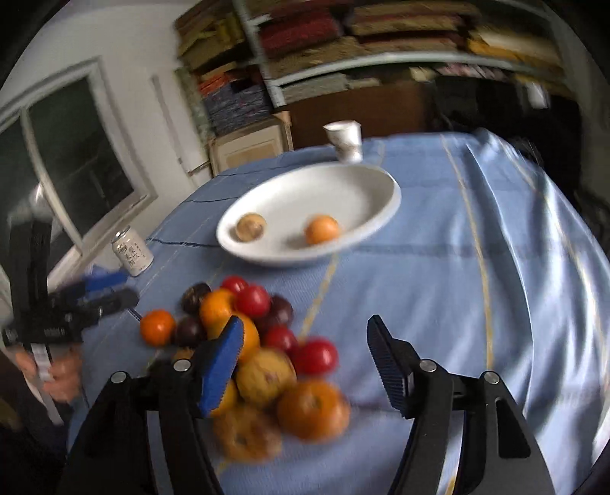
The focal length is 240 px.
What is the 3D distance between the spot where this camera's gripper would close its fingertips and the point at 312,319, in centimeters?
8.0

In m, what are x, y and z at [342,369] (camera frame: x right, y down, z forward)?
(0.027, 0.083, 0.163)

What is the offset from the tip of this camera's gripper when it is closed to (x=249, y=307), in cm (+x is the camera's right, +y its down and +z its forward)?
(-4.7, 0.2, 5.4)

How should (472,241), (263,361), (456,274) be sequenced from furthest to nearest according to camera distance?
(472,241)
(456,274)
(263,361)

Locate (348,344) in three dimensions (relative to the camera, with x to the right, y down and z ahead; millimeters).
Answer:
(33, 68, 178)

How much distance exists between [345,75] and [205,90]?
41.51 inches

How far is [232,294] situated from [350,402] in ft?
0.45

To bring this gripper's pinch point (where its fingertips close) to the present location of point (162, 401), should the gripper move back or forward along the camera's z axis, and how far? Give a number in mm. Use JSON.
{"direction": "back", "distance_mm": 77}

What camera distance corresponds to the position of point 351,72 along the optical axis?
3.359 feet

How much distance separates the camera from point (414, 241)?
0.797 feet

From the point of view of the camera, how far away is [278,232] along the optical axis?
325 mm

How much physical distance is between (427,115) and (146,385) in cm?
138.4

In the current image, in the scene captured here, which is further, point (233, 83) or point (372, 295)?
point (233, 83)

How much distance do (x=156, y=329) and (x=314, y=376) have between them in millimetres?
175

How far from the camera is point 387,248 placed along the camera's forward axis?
0.812ft

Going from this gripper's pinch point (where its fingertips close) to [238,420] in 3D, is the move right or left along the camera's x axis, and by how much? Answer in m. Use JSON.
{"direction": "left", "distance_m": 0.044}

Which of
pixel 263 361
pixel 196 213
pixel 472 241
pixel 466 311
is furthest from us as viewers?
pixel 196 213

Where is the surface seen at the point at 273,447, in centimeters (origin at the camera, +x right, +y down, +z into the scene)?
(-2.1, 11.7, 11.1)

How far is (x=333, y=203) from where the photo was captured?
0.35 m

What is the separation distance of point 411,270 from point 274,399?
0.17 metres

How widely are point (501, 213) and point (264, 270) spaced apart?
1.003 ft

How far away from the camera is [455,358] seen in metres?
0.14

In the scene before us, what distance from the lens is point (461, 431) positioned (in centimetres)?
9.1

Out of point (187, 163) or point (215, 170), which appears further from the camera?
point (215, 170)

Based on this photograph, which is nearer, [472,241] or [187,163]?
[472,241]

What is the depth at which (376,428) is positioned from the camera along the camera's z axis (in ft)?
0.39

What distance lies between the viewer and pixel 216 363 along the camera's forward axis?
0.261ft
